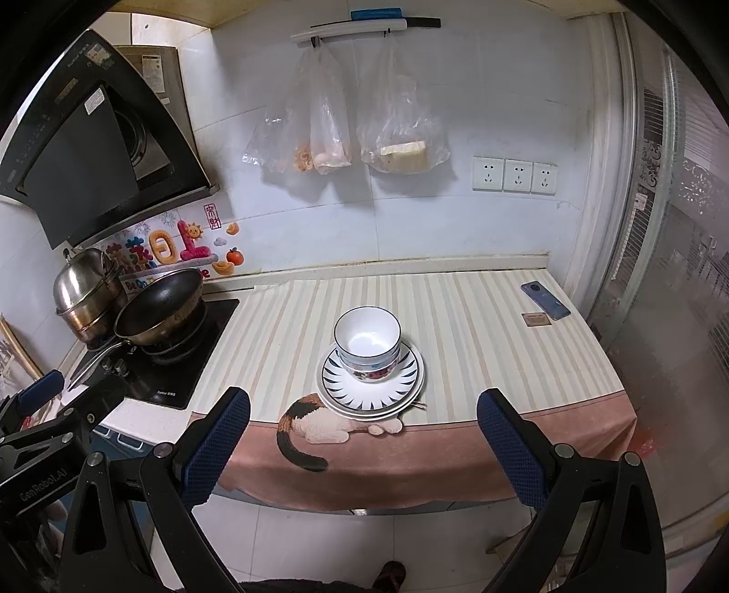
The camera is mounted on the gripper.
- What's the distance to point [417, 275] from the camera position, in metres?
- Estimated at 0.811 m.
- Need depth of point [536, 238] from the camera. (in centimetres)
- Depth: 72.4 cm.
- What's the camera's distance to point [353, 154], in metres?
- Roughly 0.608 m from the viewpoint.
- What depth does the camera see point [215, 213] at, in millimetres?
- Roughly 706 mm from the viewpoint.
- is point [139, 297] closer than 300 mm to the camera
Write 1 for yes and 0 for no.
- 0
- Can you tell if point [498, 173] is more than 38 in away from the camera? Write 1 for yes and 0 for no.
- 0
